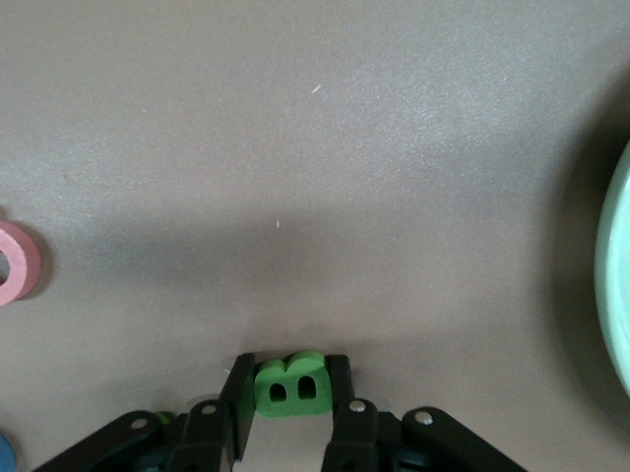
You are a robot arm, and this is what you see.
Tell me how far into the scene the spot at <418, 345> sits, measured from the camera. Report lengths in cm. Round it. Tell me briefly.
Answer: The z-distance from the camera to the spot at <418, 345> is 15 centimetres.
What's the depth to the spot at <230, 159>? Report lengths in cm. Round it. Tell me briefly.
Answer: Along the camera's viewing axis, the spot at <230, 159> is 15 centimetres out.
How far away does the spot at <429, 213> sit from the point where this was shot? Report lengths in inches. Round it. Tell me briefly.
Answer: The estimated depth of the spot at <429, 213> from the camera is 6 inches.
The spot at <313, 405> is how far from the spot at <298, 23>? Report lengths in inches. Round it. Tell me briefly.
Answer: Straight-line distance, the spot at <298, 23> to the spot at <313, 405>: 6 inches.
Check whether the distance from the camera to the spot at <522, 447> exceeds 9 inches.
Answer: No
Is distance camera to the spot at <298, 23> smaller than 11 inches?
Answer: Yes
